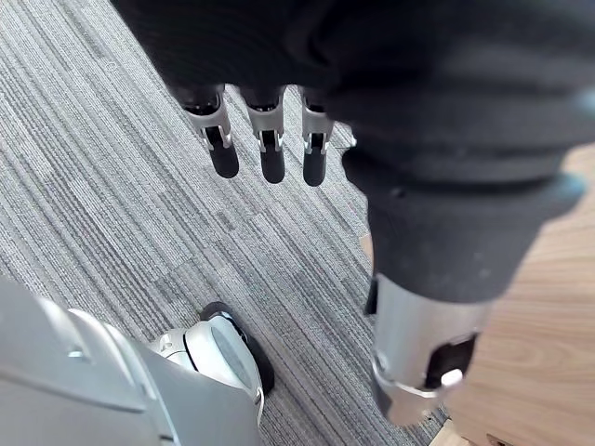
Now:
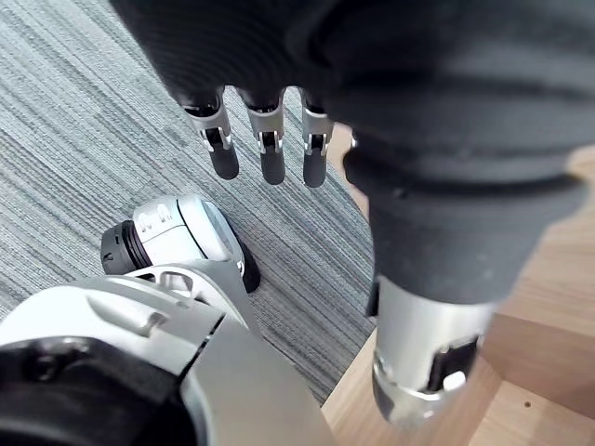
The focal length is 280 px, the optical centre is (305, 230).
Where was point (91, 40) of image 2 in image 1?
[173, 133]
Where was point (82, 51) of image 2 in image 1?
[163, 140]
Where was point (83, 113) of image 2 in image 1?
[148, 191]
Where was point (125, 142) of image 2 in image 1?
[177, 220]
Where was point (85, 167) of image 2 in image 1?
[135, 238]
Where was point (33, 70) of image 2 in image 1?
[117, 150]
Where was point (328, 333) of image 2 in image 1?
out of view
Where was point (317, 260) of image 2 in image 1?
[345, 370]
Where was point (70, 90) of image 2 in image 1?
[143, 170]
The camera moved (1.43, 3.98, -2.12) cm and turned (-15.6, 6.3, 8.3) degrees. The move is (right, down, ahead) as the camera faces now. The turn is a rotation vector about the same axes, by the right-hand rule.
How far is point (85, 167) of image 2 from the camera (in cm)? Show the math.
Match in image 1: (135, 238)
Lens distortion: small
With the camera's turn undone = (135, 238) rotated by (15.6, -6.3, -8.3) degrees = (83, 188)
Shift in y = 188 - 167 = 21 px
Pixels from centre = 188 - 230 = -42 px
Depth = (focal length · move down - pixels from centre · move ahead) / shift = (280 · 3.98 - (-42) · (-2.12)) / 21 = (1114.4 - 89.04) / 21 = 1025.36 / 21 = 48.8 cm
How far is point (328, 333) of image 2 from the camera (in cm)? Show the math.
Match in image 1: out of view, so can't triangulate
Depth by eye ≈ 64.9 cm
